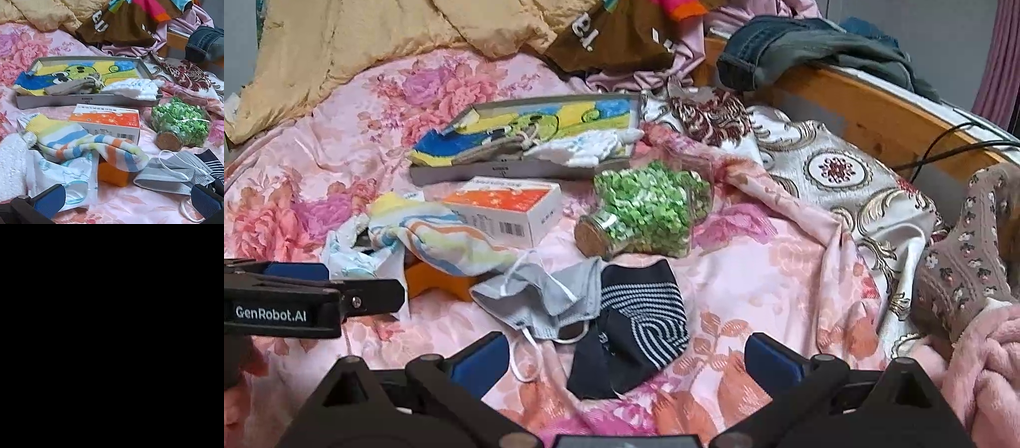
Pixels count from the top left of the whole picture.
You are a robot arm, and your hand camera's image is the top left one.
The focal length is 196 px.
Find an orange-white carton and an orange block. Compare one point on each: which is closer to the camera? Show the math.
Orange-white carton: pixel (107, 122), depth ≈ 33.7 cm
Orange block: pixel (113, 175), depth ≈ 26.7 cm
Compare the depths: 26.7 < 33.7
Closer: orange block
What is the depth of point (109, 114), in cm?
36.0
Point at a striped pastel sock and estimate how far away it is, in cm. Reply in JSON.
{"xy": [84, 145], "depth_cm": 21.6}
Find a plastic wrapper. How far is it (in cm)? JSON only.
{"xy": [63, 178], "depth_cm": 17.7}
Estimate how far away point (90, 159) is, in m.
0.215
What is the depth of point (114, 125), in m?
0.334
